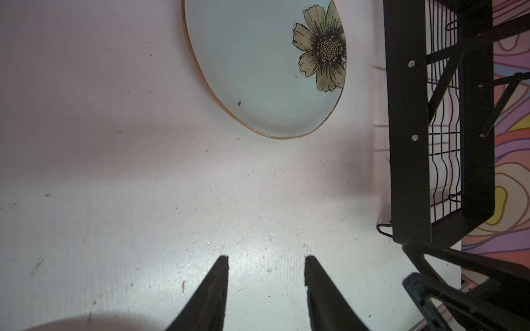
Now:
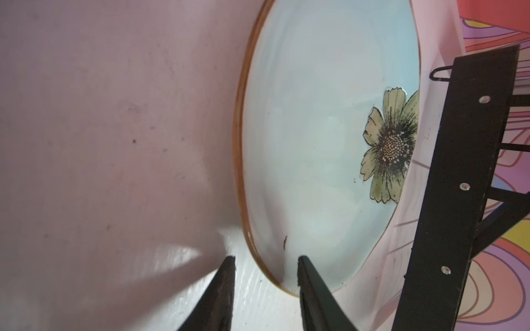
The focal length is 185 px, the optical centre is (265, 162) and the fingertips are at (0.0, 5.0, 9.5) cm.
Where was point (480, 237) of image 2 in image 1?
[433, 100]
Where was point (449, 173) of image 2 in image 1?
[399, 58]
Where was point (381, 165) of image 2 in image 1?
[322, 65]
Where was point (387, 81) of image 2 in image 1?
[302, 4]
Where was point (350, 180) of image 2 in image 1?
[292, 75]
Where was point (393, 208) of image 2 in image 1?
[339, 92]
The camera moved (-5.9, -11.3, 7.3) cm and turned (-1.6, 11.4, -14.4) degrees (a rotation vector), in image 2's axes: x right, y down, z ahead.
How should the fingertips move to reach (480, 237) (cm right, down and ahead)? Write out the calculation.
Match in image 1: (433, 100)
Lens distortion: small, but non-square pixels can throw off triangulation
Depth by eye ≈ 20.4 cm
Right of the camera ≈ 23.7 cm
Down from the camera ≈ 7.7 cm
From the fingertips = (right, down, depth) − fingertips = (23.7, 7.7, 20.4) − (0.0, 5.0, 9.5) = (23.7, 2.7, 10.9) cm
Would closing now pinch that exact spot? no
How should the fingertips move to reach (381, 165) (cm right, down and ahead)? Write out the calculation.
Match in image 1: (322, 65)
Lens distortion: small
With the camera's turn undone = (322, 65) rotated by (1.6, -11.4, 14.4) degrees = (306, 76)
Disparity in y = 76 − 165 = -89 px
Pixels from centre = 76 − 162 = -86 px
Depth = (focal length × move down − pixels from centre × move ahead) / disparity = (185 × (-11.3) − (-86) × 7.3) / (-89) = (-2090.5 − (-627.8)) / (-89) = -1462.7 / (-89) = 16.4 cm
Right of the camera = (x − centre x) × depth / focal length = (381 − 265) × 16.4 / 185 = 10.3 cm
Down from the camera = (y − centre y) × depth / focal length = (165 − 162) × 16.4 / 185 = 0.3 cm
From the fingertips = (right, down, depth) − fingertips = (10.3, 0.3, 16.4) − (0.0, 5.0, 9.5) = (10.3, -4.7, 6.9) cm
Would closing now pinch that exact spot? no
